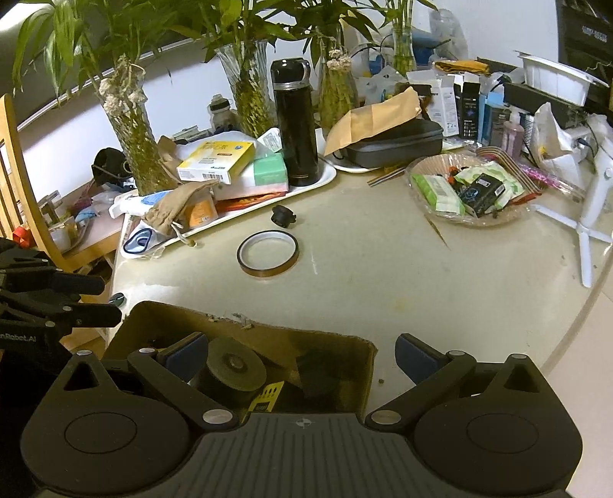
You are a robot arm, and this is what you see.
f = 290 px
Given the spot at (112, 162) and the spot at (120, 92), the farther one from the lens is the spot at (112, 162).
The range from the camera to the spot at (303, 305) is 33.2 cm.
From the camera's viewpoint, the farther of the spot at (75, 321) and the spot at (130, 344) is the spot at (130, 344).
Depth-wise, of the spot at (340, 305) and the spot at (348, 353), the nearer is the spot at (348, 353).
